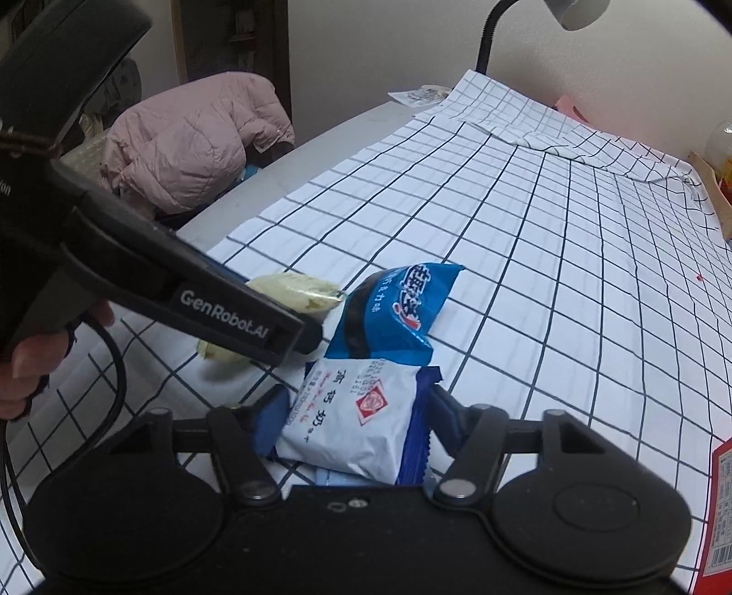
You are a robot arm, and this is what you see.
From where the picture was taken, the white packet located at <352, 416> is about 13.0 cm away.
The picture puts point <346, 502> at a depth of 5.4 cm.
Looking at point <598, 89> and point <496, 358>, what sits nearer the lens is point <496, 358>.
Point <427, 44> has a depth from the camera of 70.8 cm.
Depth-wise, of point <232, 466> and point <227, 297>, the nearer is point <232, 466>.
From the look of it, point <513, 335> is 21.7 cm from the camera.
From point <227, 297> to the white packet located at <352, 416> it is 6.8 cm.
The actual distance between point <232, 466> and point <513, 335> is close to 20.4 cm.
